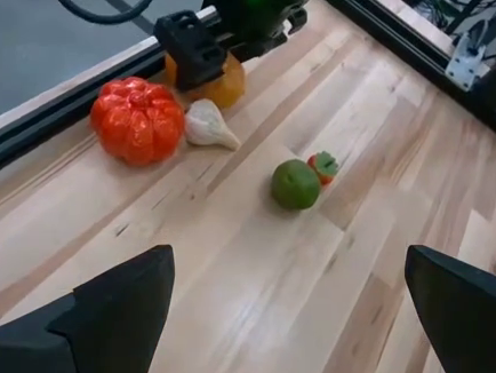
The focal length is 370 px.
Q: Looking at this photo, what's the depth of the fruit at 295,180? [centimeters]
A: 35.8 cm
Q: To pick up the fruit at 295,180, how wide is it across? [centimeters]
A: 4.8 cm
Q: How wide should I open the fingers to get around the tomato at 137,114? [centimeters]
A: 7.7 cm
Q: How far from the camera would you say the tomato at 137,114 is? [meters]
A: 0.312 m
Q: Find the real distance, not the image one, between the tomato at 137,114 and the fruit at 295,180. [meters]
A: 0.154 m
